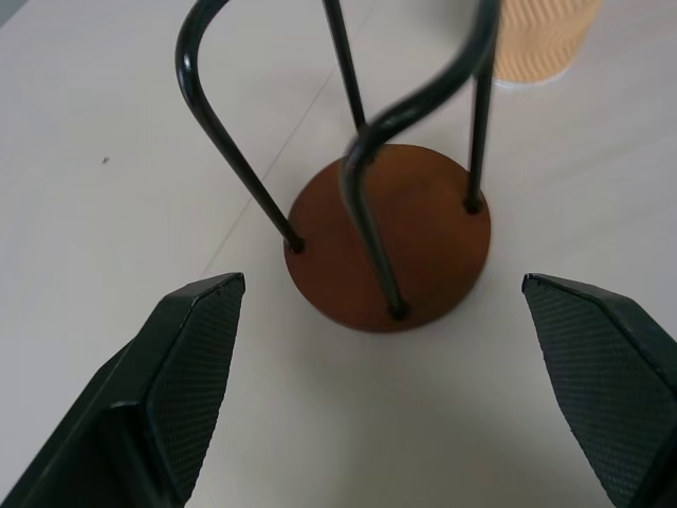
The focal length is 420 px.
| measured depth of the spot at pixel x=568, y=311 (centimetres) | 8.5 |
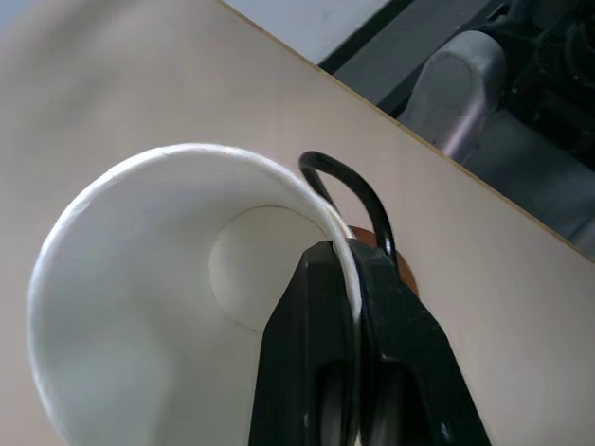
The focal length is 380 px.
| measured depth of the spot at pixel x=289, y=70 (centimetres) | 31.1 |
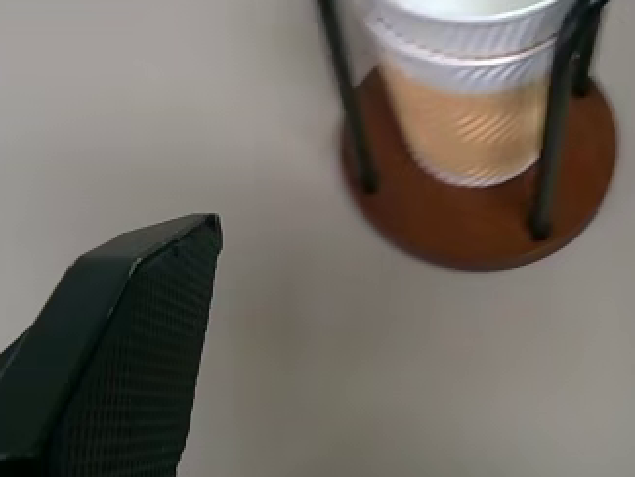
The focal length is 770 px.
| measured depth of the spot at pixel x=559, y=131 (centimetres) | 22.0 |
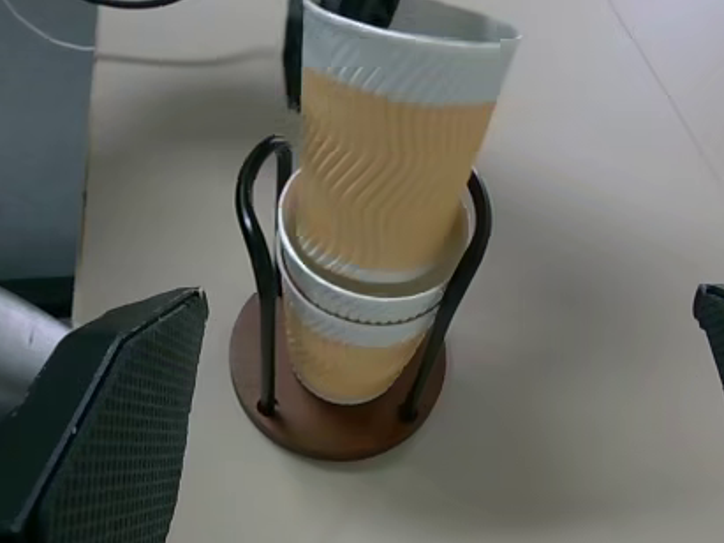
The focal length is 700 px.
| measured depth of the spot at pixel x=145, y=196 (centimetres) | 38.5 |
